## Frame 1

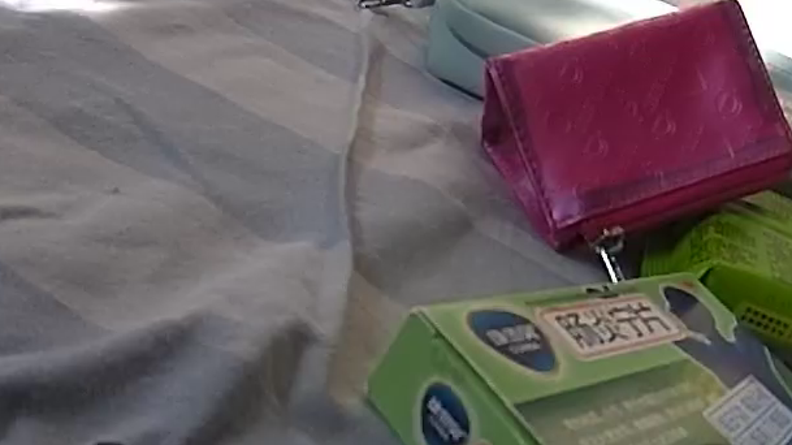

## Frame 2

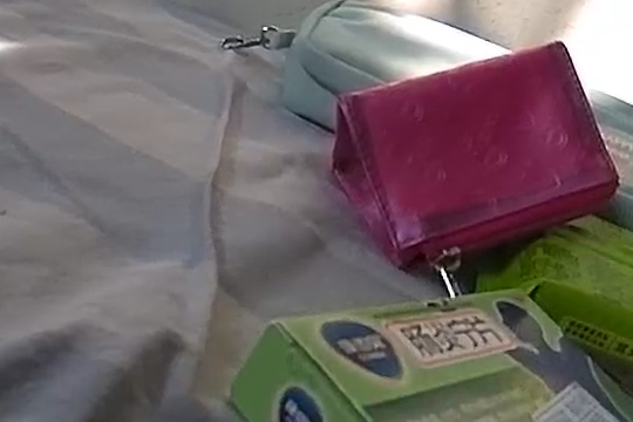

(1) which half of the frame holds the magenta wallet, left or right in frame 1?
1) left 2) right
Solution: 2)
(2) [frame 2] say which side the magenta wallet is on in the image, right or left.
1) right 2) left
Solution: 1)
